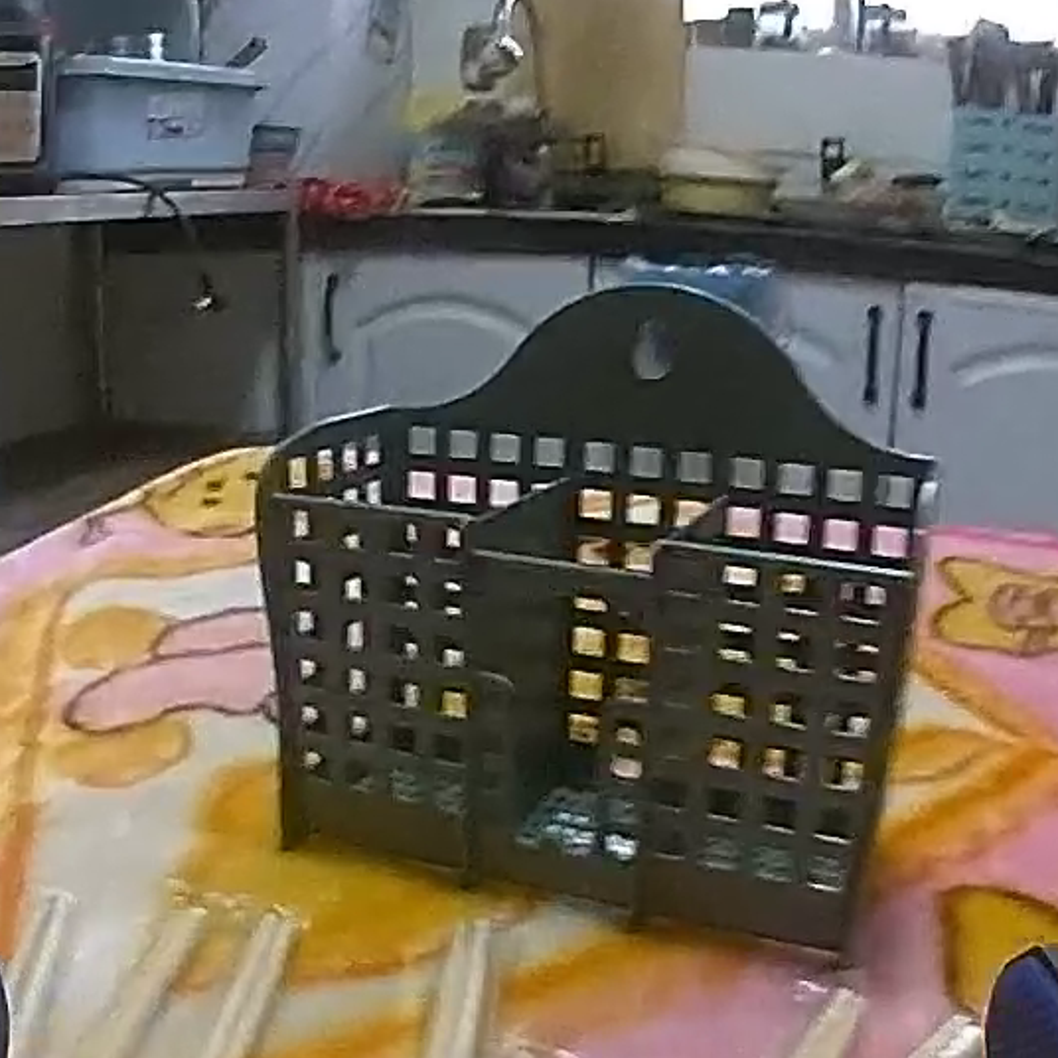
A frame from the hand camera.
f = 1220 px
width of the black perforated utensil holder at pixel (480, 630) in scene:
174 millimetres
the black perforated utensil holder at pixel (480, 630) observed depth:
324 millimetres
